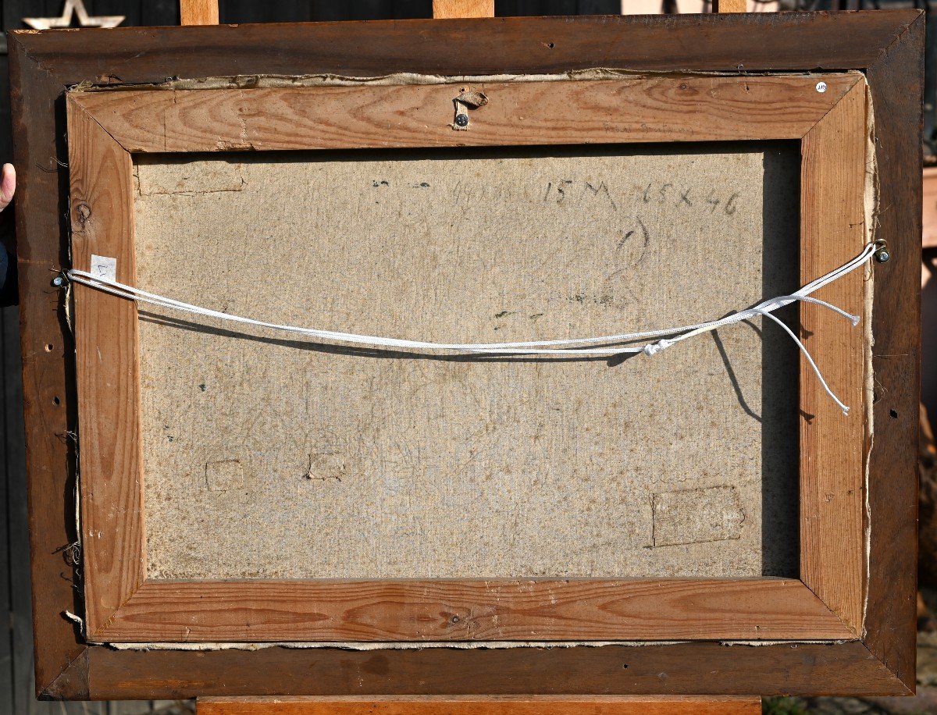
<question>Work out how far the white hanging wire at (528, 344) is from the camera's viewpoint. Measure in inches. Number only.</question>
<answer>37.2</answer>
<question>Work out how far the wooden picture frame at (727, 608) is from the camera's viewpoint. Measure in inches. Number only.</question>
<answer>37.4</answer>
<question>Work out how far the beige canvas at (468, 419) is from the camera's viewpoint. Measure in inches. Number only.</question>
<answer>37.7</answer>
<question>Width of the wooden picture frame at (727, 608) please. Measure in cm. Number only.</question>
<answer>72.0</answer>
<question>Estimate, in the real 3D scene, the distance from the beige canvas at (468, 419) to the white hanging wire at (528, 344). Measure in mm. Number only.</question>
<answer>79</answer>
